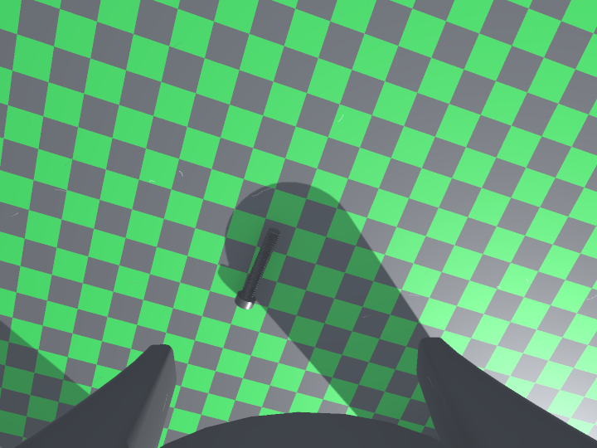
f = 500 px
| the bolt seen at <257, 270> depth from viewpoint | 9.0 in |
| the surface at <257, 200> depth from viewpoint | 8.8 in |
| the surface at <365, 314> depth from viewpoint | 9.6 in |
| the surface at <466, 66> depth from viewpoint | 8.1 in |
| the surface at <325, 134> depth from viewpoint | 8.4 in |
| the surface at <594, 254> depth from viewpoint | 9.2 in |
